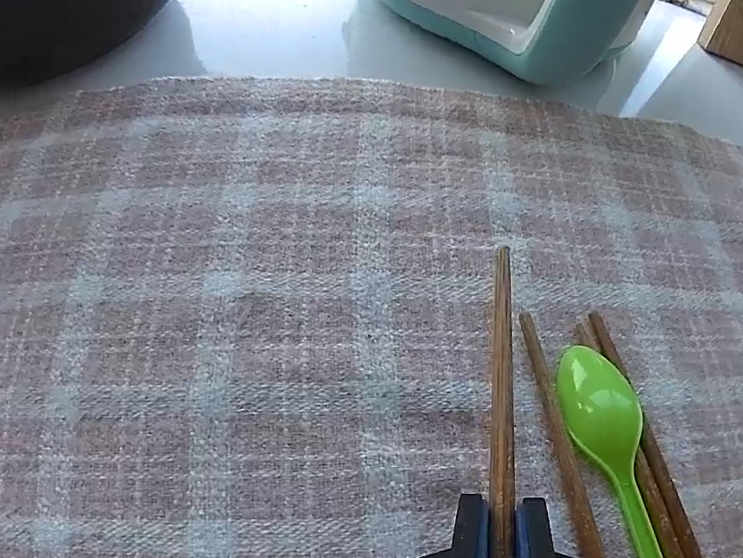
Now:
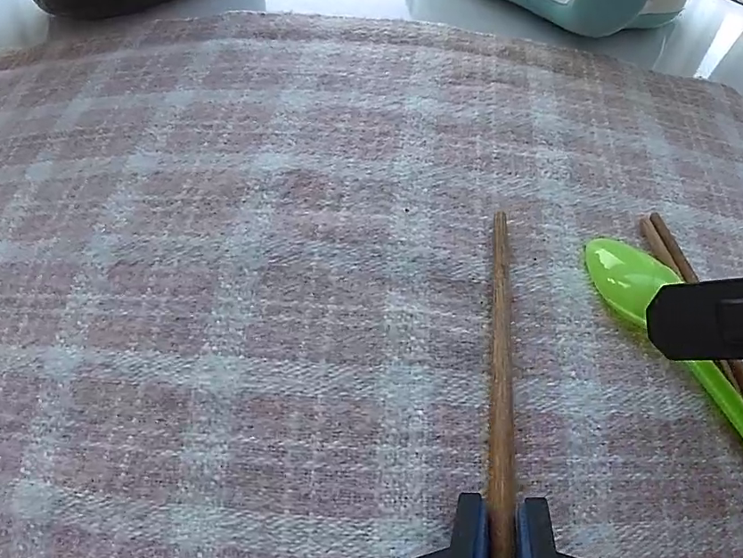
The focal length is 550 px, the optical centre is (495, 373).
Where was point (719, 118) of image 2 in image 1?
[677, 166]
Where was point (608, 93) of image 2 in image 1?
[565, 153]
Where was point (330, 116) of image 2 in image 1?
[276, 218]
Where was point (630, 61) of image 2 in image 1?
[583, 106]
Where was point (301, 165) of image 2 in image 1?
[254, 287]
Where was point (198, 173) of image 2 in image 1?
[146, 302]
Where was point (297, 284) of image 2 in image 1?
[270, 435]
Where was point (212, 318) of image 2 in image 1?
[192, 479]
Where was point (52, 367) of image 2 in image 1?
[42, 538]
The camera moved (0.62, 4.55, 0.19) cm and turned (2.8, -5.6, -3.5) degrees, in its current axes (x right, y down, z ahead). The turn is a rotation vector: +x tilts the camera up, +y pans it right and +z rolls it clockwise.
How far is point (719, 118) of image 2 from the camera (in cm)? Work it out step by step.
Same point in image 1: (677, 166)
Lens distortion: too large to triangulate
Estimated depth ≈ 23.9 cm
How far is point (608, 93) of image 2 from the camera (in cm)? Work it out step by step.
Same point in image 1: (565, 153)
Lens distortion: too large to triangulate
Estimated depth ≈ 22.4 cm
